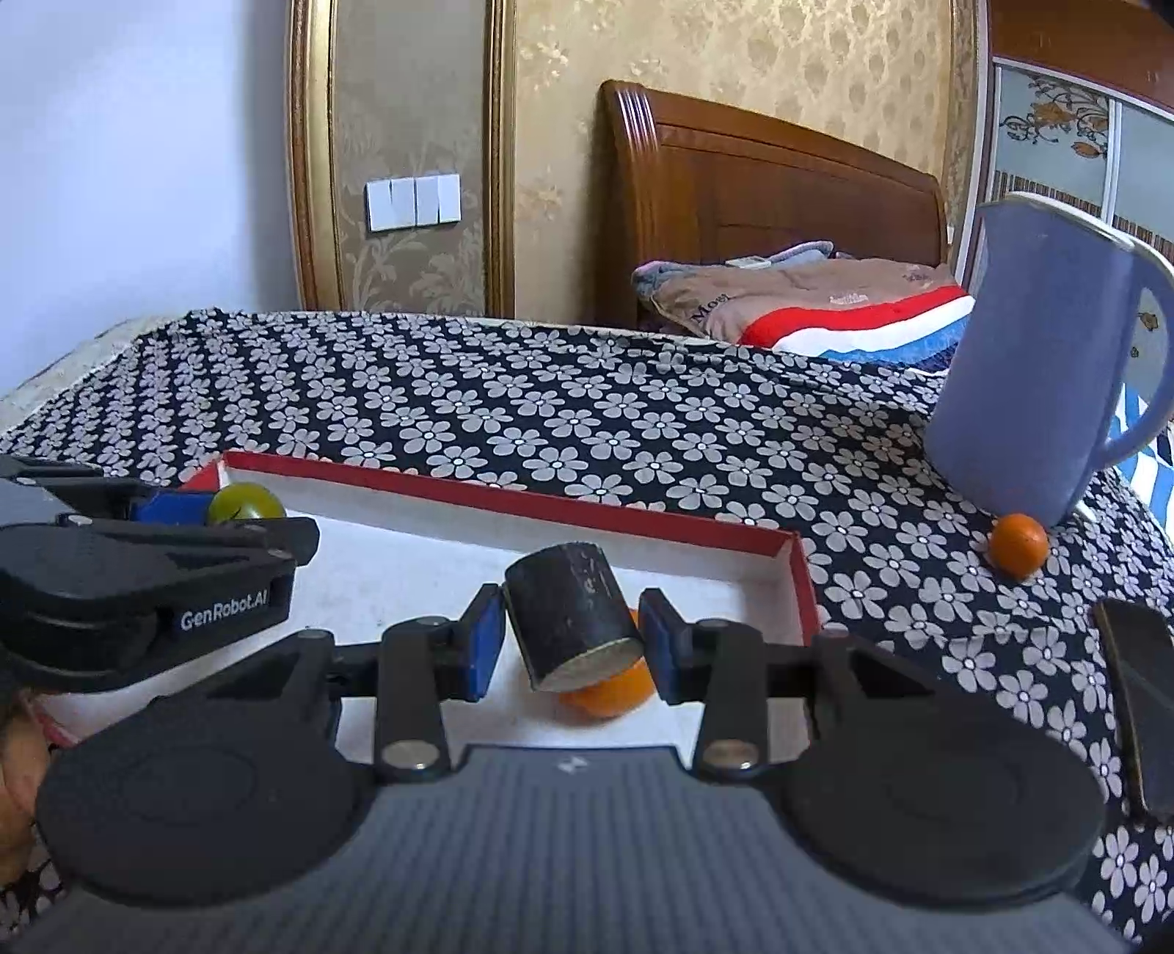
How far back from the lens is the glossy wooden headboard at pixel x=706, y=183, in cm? It's roughly 111.8 centimeters from the lens.
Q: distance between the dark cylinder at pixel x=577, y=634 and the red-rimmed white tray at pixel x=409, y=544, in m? 0.173 meters or so.
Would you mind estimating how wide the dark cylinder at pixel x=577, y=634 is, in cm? Just about 2.8 centimeters.
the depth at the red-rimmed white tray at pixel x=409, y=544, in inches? I'd estimate 10.7 inches.
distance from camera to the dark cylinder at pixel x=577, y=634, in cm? That's 12.1 centimeters.
